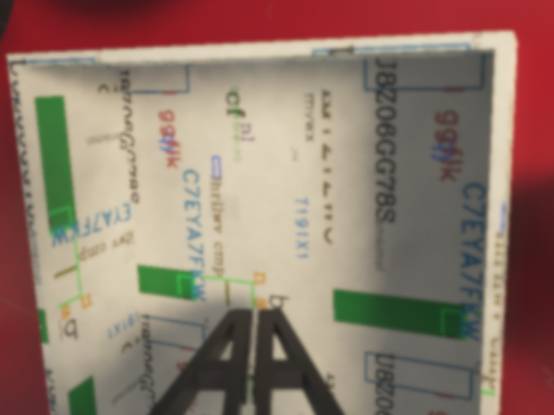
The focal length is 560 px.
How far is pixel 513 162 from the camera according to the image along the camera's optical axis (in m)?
0.119

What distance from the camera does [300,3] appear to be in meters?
0.130

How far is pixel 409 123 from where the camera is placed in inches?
4.83

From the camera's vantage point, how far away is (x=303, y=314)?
0.145m

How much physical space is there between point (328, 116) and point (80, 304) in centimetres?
7.9

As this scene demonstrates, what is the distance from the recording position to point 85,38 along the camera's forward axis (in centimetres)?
15.8

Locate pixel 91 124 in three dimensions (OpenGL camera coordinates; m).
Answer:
(-0.047, 0.021, -0.144)

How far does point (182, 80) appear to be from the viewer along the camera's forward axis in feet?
0.474

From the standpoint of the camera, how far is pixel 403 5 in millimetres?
120

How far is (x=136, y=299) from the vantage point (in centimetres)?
16.6

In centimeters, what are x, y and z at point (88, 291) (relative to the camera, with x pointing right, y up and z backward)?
(-4.9, -2.2, -14.8)

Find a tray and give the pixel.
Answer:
(295,229)
